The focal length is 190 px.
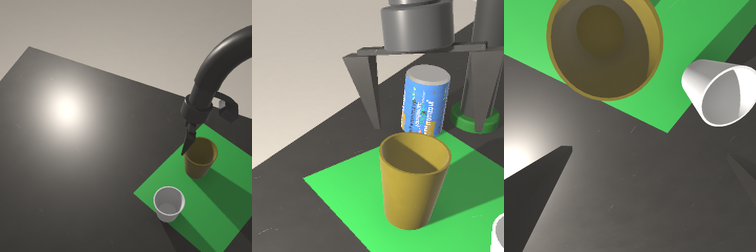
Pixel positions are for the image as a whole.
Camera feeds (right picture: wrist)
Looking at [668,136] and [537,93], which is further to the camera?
[668,136]

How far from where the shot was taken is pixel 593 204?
40.3cm

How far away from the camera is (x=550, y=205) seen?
37.9cm

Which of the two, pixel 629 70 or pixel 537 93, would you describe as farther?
pixel 537 93

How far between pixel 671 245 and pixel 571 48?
1.996 feet

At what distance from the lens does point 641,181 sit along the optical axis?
39.3 centimetres

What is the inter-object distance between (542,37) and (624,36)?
0.314 feet

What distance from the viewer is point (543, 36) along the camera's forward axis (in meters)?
0.224

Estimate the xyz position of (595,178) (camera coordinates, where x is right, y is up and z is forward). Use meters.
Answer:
(-0.066, -0.100, 0.363)

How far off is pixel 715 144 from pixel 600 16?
0.305 m

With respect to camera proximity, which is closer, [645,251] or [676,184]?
[676,184]

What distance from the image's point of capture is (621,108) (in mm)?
294

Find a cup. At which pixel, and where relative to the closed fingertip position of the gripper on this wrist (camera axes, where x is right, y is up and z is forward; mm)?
[605,46], offset (-43, 116, 116)

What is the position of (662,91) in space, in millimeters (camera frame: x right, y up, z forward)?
(50, 53, 291)

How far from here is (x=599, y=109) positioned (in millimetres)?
288

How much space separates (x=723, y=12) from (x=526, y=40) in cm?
24.8

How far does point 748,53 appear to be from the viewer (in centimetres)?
28.4

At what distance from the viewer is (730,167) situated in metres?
0.424
